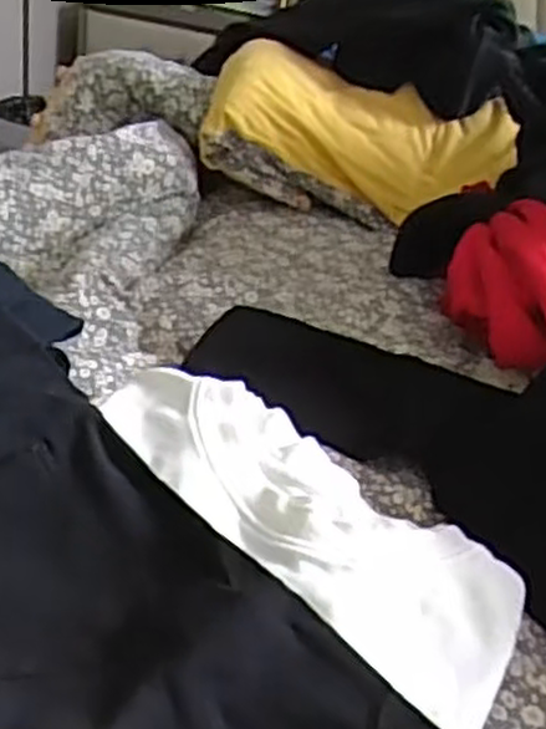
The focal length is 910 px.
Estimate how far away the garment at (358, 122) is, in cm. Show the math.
Edges: (213, 88), (514, 166)
True size ≈ 34.4 cm
Size in the image = √((514 - 213)² + (166 - 88)²) = 311 px
Distance from the camera = focal length · true size / size in the image = 910 · 34.4 / 311 = 100.7 cm
